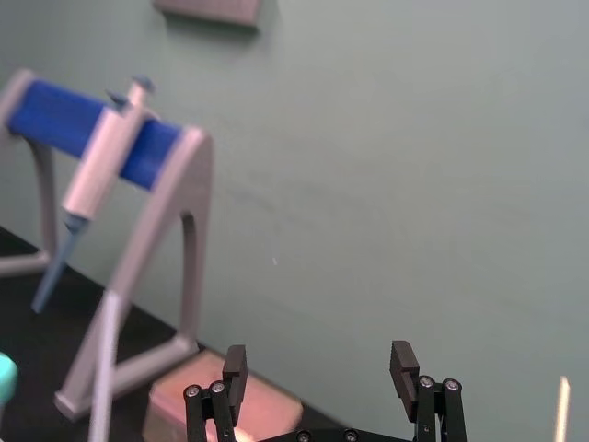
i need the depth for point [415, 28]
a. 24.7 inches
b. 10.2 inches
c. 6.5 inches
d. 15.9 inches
a. 24.7 inches
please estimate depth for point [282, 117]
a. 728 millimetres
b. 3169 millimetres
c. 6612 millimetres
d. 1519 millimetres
a. 728 millimetres
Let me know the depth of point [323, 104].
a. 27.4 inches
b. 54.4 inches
a. 27.4 inches
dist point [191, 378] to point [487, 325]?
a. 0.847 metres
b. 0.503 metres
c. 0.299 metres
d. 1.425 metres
b. 0.503 metres
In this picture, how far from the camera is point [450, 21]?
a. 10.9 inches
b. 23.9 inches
b. 23.9 inches
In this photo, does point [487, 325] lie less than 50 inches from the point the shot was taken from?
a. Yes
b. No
a. Yes
